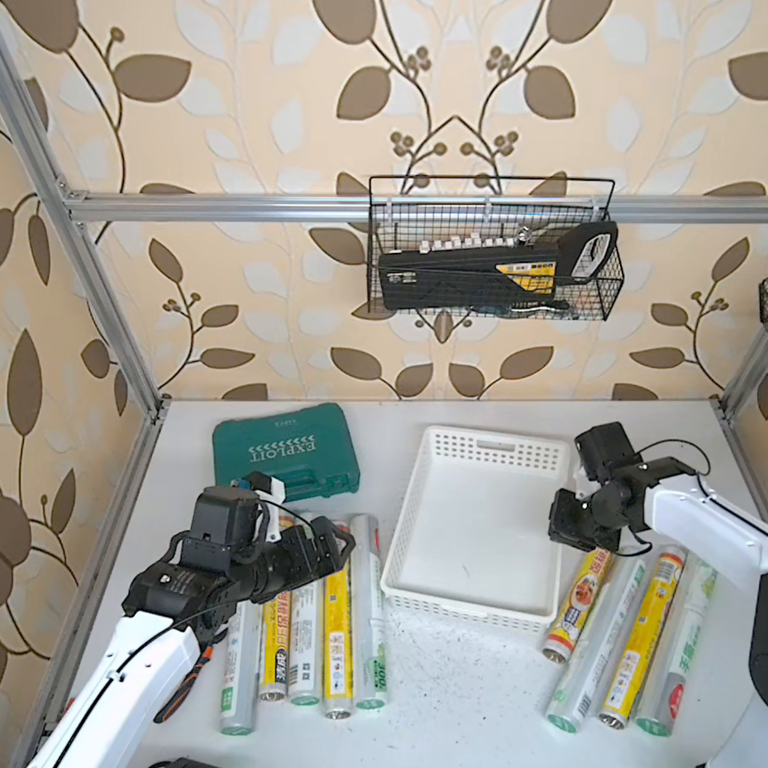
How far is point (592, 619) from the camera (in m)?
0.90
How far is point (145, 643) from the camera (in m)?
0.50
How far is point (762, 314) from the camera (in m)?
0.90
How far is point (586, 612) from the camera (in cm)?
91.4
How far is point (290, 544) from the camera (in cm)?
69.3
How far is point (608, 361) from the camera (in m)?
1.19
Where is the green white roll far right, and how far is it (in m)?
(676, 646), 0.869 m
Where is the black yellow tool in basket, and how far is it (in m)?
(532, 267), 0.821 m
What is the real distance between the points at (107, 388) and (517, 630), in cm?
85.3
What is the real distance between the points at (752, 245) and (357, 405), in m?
0.75
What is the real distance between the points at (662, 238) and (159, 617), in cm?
92.7
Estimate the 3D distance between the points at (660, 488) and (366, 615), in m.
0.46
